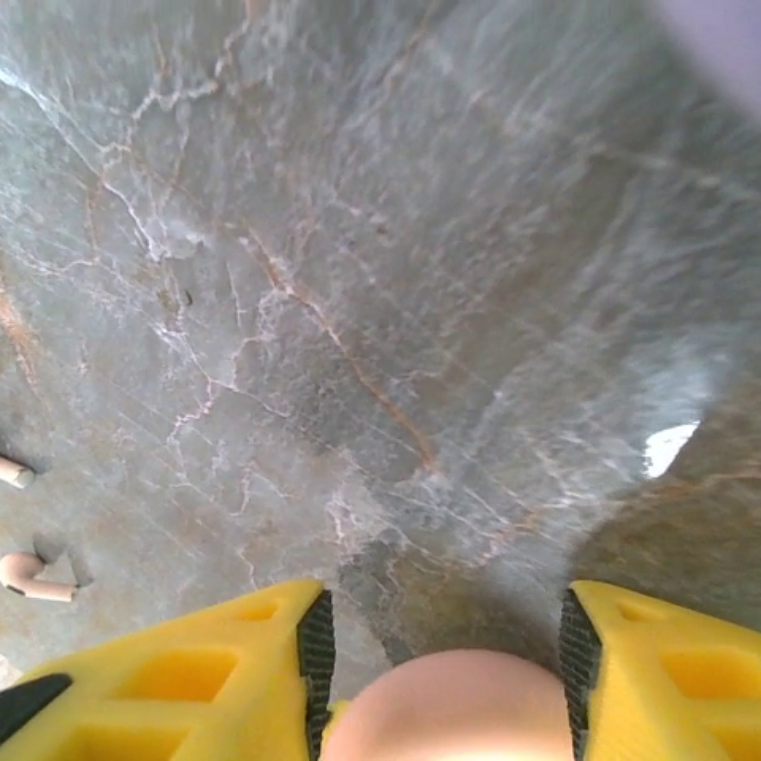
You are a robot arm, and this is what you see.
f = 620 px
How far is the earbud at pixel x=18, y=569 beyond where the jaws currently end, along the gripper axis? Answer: 11.2 centimetres.
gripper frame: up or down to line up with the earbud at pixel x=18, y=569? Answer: Down.
